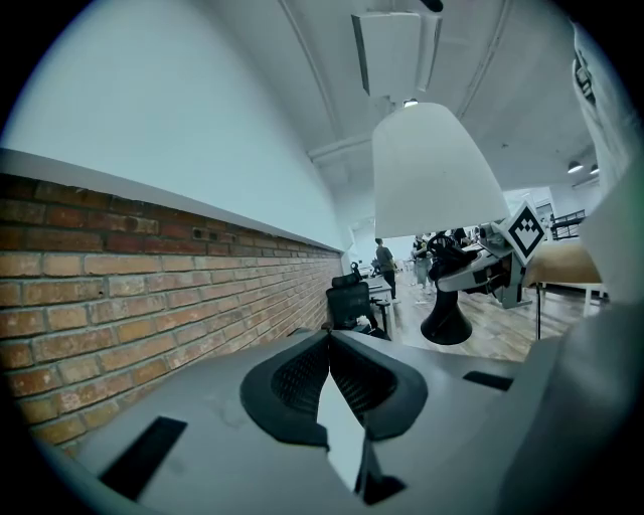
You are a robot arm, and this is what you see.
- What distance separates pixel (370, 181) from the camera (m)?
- Depth: 3.355 m.
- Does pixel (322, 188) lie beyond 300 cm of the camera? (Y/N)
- N
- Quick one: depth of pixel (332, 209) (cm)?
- Close to 296.7 cm.
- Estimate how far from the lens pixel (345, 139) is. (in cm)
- About 178.0 cm from the camera.
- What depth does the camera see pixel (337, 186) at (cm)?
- Approximately 353.6 cm.
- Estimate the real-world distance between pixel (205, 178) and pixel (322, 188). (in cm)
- It's about 226.9 cm.
